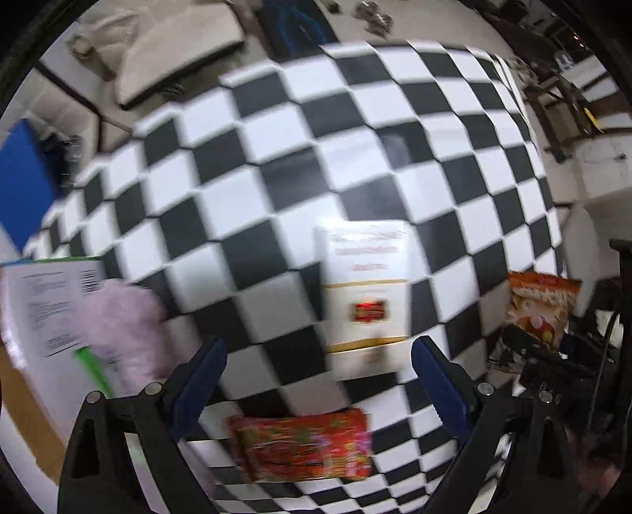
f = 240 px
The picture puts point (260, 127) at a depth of 14 cm.
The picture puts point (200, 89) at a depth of 14 cm.
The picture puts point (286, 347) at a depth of 16 cm.
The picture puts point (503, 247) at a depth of 17 cm.
